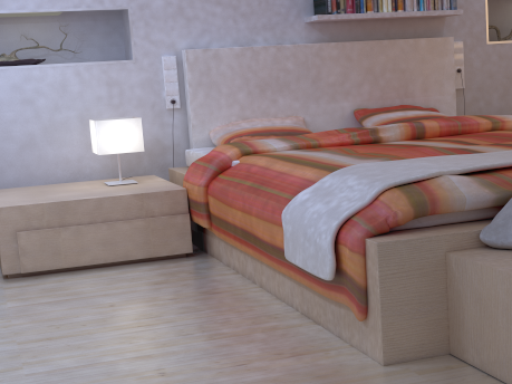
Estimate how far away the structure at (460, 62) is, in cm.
612.0
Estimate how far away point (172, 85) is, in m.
5.471
